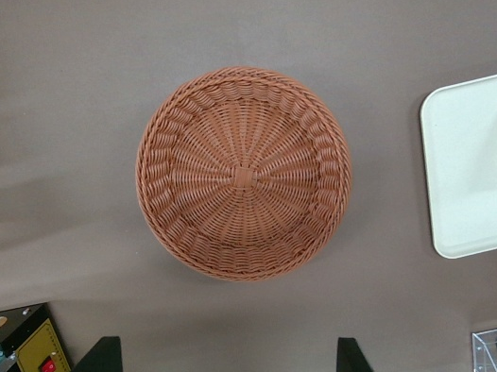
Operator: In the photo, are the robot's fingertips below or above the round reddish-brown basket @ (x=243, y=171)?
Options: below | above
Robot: below
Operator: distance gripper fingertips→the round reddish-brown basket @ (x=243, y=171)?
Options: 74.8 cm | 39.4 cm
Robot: 39.4 cm
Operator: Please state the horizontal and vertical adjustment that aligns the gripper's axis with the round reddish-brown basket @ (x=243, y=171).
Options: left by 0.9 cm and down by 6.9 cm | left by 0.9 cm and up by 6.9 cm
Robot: left by 0.9 cm and up by 6.9 cm
